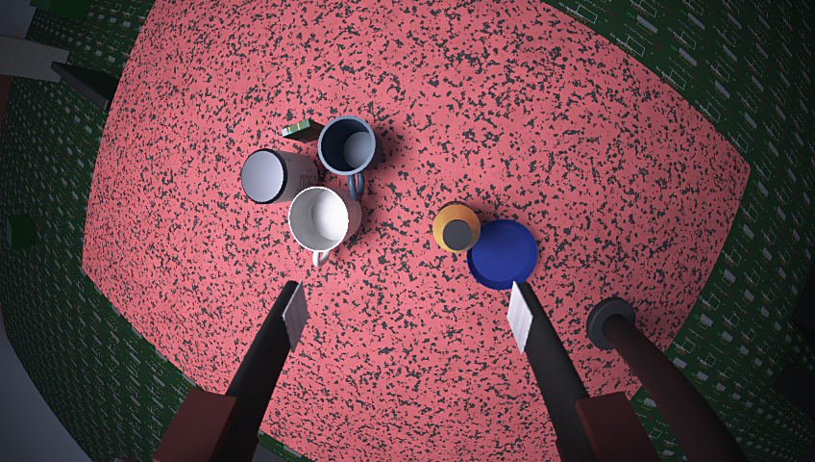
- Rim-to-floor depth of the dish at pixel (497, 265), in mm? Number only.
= 16
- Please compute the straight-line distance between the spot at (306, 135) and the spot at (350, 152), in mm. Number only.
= 73
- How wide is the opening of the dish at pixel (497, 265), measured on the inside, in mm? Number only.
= 102
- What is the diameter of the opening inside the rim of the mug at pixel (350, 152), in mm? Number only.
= 69
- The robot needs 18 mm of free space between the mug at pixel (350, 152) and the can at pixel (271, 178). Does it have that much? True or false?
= true
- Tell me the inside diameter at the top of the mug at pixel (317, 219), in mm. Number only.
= 84
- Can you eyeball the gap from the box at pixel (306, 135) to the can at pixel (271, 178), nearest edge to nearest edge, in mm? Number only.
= 18
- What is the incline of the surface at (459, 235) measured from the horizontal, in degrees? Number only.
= 0
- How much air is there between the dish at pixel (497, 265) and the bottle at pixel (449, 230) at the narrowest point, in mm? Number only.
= 4
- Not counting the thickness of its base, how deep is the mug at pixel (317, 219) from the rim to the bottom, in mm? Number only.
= 70
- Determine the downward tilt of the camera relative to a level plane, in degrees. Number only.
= 79
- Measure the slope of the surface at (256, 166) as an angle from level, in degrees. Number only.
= 0
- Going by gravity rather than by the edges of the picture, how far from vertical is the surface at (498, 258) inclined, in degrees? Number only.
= 90
